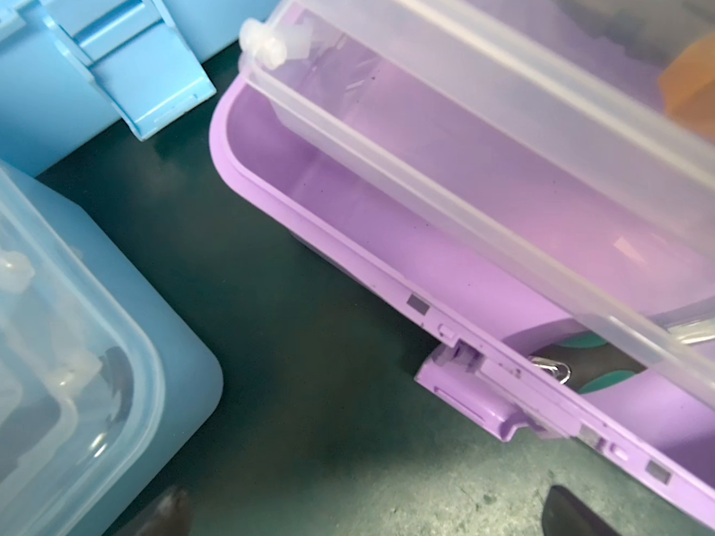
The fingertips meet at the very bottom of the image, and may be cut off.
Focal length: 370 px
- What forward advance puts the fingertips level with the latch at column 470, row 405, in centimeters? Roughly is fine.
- 6 cm
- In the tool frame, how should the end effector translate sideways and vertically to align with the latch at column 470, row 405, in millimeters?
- right: 46 mm and down: 22 mm
